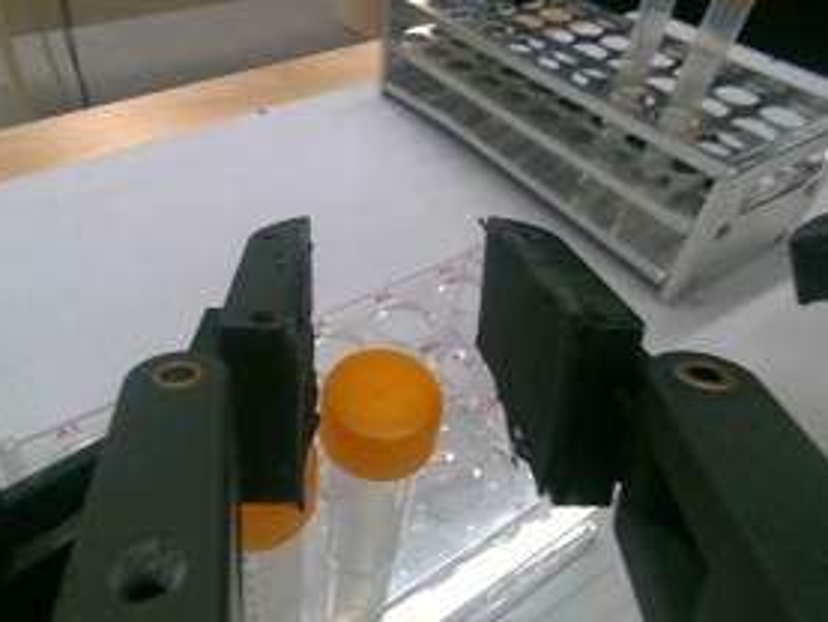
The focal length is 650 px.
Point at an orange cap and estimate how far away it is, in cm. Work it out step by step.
Location: (381, 393)
Edges: (381, 351), (381, 479)
Apparent span = 479 - 351 = 128 px
True span ≈ 2.1 cm
Distance from the camera = focal length * true span / apparent span = 650 * 2.1 / 128 = 10.7 cm
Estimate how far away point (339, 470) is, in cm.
11.1
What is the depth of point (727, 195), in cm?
25.9
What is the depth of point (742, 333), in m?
0.286
